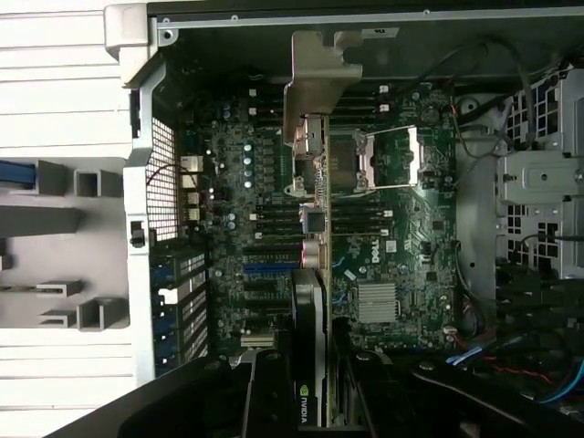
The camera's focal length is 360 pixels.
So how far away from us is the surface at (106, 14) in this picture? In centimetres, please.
26.0 centimetres.
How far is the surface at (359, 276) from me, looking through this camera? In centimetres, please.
40.9 centimetres.
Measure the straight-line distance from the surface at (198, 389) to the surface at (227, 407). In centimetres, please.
1.2 centimetres.
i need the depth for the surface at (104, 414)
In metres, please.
0.077 metres.
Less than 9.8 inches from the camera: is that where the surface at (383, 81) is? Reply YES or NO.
NO.
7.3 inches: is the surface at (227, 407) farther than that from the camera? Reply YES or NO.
NO.
